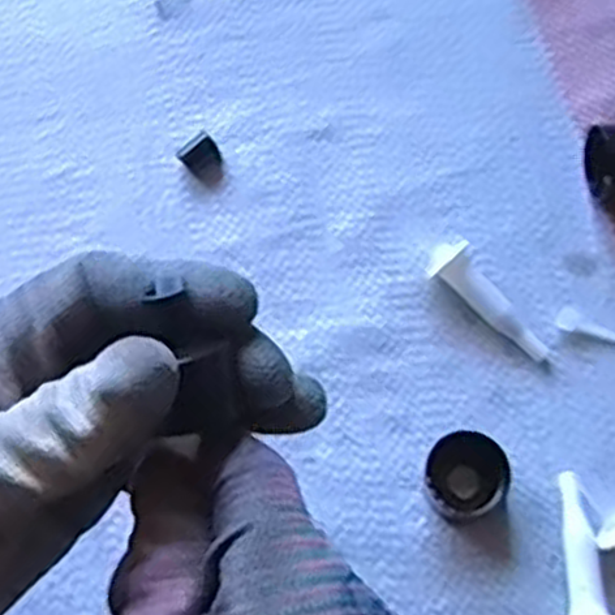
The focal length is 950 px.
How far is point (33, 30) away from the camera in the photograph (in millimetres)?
435

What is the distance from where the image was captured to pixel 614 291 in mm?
389

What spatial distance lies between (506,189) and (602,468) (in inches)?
4.70

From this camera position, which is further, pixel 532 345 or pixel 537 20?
pixel 537 20

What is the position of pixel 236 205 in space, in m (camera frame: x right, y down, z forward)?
(-0.030, -0.044, 0.405)

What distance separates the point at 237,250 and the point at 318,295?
3.9cm

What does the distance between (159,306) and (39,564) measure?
9.3cm

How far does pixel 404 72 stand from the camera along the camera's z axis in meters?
0.423

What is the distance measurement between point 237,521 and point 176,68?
0.817 ft

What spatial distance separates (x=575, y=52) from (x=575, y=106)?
0.027 meters

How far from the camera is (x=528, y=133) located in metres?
0.411

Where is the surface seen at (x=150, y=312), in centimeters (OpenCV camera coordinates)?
(-4.1, 0.1, 25.0)

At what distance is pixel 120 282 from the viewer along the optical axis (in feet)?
0.856

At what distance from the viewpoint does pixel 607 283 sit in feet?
1.279

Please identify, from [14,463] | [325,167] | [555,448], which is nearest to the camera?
[14,463]

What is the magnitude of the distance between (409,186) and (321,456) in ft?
0.395

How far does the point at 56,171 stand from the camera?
1.358 ft

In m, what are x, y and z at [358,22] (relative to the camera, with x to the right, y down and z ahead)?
(0.024, -0.130, 0.430)

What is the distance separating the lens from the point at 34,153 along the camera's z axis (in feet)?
1.367

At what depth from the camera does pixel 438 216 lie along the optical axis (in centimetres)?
40.1

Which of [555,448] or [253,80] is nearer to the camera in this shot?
[555,448]

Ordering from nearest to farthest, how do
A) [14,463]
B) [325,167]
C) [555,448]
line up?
1. [14,463]
2. [555,448]
3. [325,167]
